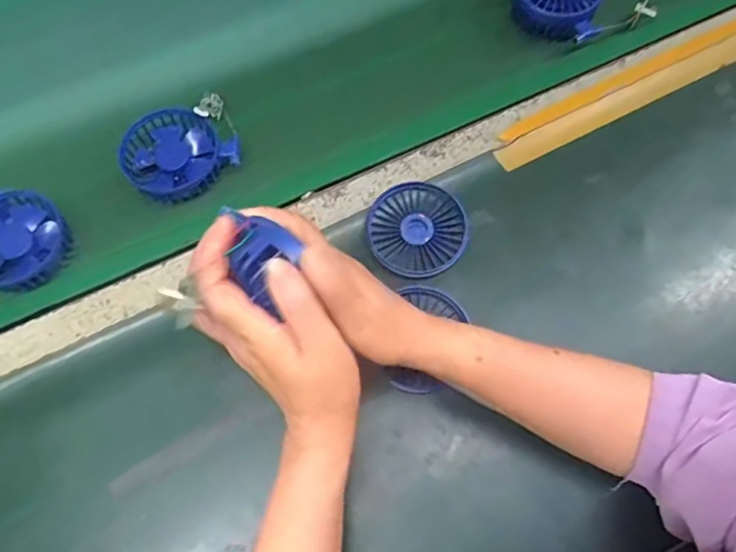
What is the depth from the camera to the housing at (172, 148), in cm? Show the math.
Edges: (124, 175), (234, 128)
Real size parallel to the image plane ≈ 11.2 cm
Apparent size = √((234 − 124)² + (175 − 128)²) = 120 px
Focal length ≈ 580 px
Distance = focal length × real size ÷ apparent size = 580 × 11.2 ÷ 120 = 54.1 cm
